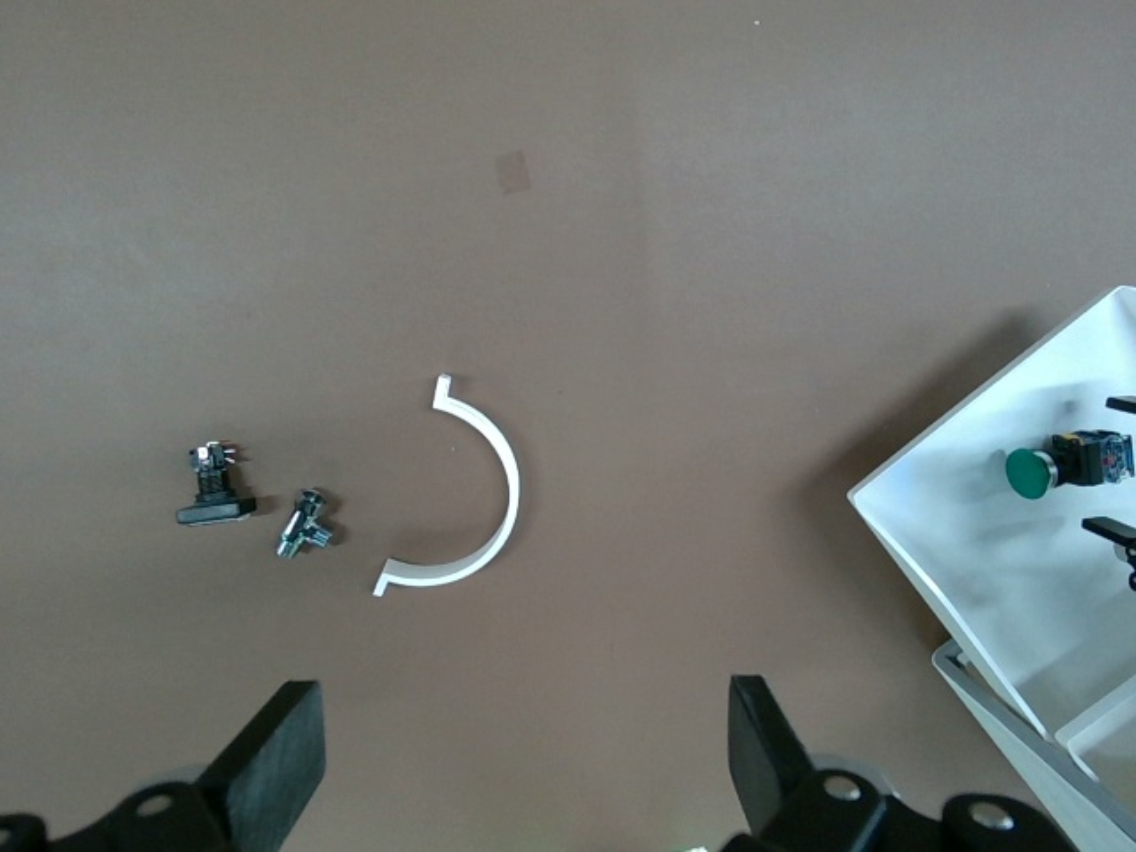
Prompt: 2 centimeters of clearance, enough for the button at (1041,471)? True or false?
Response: False

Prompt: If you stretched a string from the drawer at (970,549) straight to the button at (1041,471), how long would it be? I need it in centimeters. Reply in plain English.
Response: The real-world distance between the drawer at (970,549) and the button at (1041,471) is approximately 8.8 centimeters.

